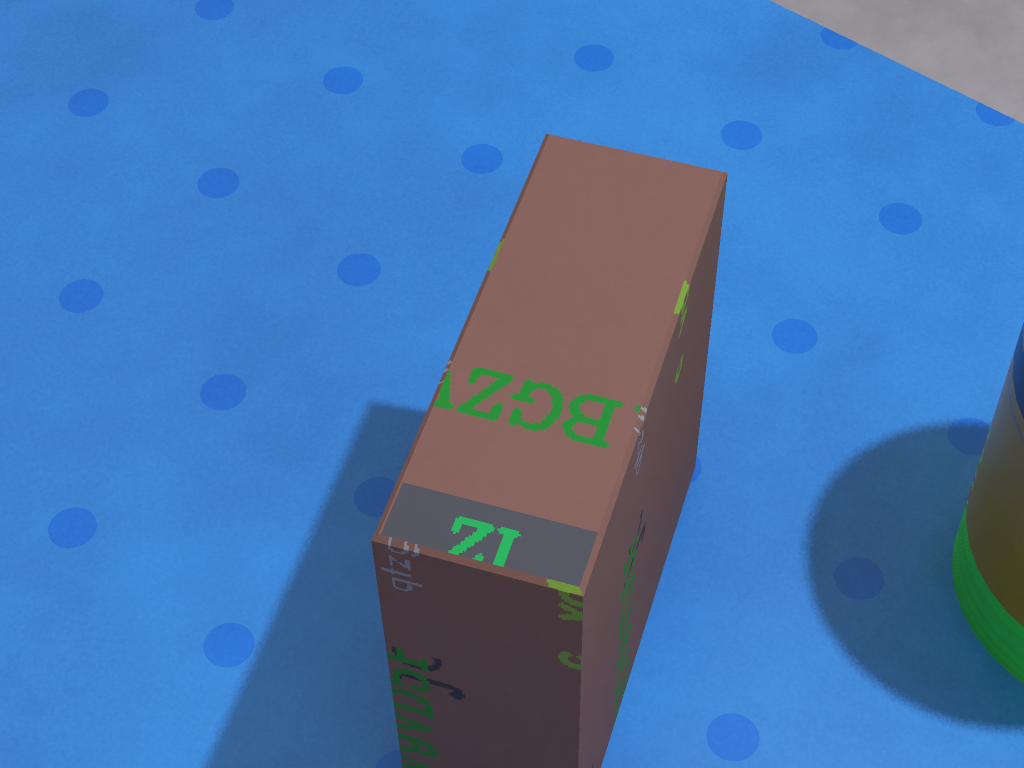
**the box located at (552, 466) vs the point at (840, 294), which is further away**
It's the point at (840, 294).

**From this vantage point, how far off is the point at (604, 206)? No need to be exact.**
11 inches from the camera.

**Out of the point at (978, 29) and the point at (555, 226), which is closer in?**
It's the point at (555, 226).

**I want the one farther from the camera, the point at (451, 122) or the point at (584, 409).**
Looks like the point at (451, 122).

**Estimate the camera's range to the point at (620, 455). No need to be exact.**
10 inches from the camera.

**Compute the norm of the vector from the point at (604, 206) to the box located at (552, 466). No need to be exact.**
They're about 2 inches apart.

